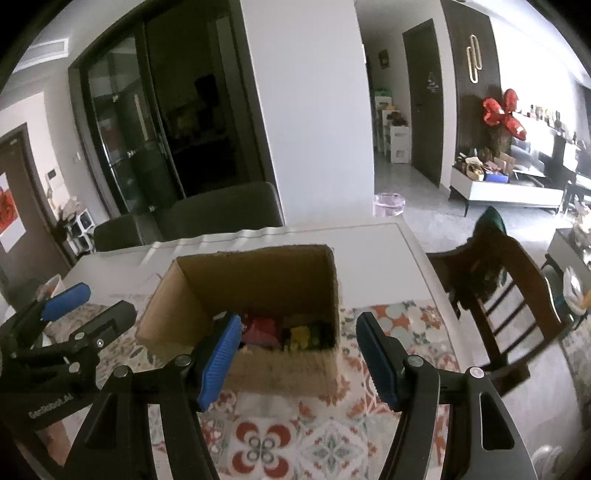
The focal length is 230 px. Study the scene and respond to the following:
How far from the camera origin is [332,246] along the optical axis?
52.1 cm

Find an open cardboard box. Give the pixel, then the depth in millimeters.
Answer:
(259, 281), 322 millimeters

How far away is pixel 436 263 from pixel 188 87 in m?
1.676

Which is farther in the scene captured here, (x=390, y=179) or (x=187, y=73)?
(x=390, y=179)

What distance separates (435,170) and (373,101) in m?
1.686

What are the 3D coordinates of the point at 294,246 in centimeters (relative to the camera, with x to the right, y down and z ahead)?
(-0.6, -0.9, 28.8)

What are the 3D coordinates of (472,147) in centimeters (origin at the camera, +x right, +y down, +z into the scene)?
(179.0, -110.5, 164.0)

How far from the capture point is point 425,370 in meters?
0.065

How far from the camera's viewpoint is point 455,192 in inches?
74.41

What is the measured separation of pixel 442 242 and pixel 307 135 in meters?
1.299

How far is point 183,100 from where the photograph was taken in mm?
1130

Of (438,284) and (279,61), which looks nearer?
(438,284)

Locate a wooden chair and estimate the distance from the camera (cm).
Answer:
(494, 281), 40.7 cm

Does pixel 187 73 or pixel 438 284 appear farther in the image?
pixel 187 73

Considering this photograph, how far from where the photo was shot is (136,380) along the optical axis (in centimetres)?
5.7

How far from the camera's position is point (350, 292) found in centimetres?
40.7

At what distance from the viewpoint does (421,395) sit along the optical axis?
54mm

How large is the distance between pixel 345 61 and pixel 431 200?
1754 mm

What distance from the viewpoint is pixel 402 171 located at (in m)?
2.819
